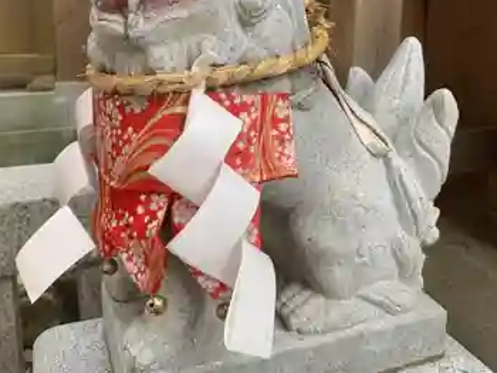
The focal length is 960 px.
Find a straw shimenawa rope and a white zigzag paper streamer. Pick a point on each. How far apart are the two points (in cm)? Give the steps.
Straw shimenawa rope: at (229, 70), depth ≈ 112.6 cm
White zigzag paper streamer: at (220, 221), depth ≈ 111.3 cm
Gap in the image plane ≈ 17.7 cm
Depth gap = 112.6 - 111.3 = 1.3 cm
Distance = √(gap in the image plane² + depth gap²) = √(17.7² + 1.3²) = 17.7 cm
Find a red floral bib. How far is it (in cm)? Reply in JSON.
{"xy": [154, 199], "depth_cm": 114.2}
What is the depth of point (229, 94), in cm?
113.8
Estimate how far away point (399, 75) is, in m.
1.302
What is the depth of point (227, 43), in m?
1.132
